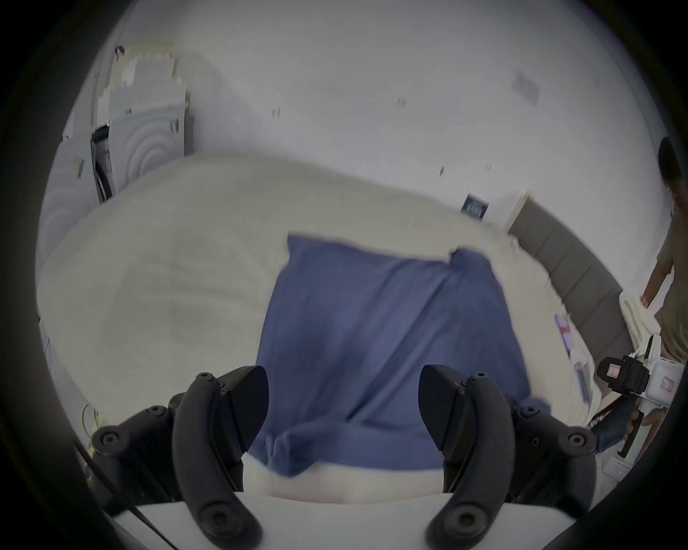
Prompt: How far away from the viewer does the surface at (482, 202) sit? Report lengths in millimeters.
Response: approximately 1042 millimeters

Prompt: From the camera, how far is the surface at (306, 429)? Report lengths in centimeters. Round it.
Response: approximately 19 centimeters

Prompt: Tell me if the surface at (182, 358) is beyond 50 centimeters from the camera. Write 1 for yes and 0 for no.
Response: 0

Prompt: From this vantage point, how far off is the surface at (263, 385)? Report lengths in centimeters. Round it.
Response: approximately 10 centimeters

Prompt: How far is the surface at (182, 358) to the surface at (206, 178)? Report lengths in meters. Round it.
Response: approximately 0.67 meters

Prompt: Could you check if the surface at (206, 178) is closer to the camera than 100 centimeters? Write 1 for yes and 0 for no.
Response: 1

